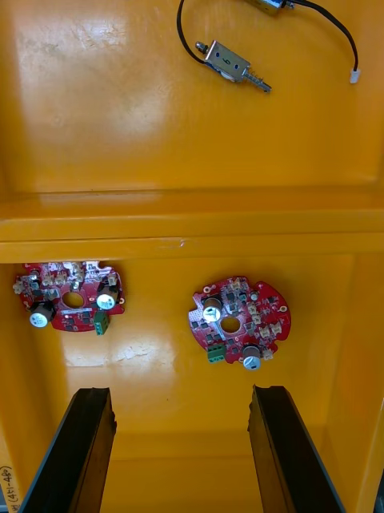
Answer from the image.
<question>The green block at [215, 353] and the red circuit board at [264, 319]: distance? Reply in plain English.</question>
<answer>About 0.057 meters, straight-line.</answer>
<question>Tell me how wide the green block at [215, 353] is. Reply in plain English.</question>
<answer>Around 0.017 meters across.</answer>
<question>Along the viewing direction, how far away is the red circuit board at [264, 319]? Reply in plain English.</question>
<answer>The camera is 0.281 meters from the red circuit board at [264, 319].</answer>
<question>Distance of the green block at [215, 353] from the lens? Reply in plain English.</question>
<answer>The depth is 0.295 meters.</answer>
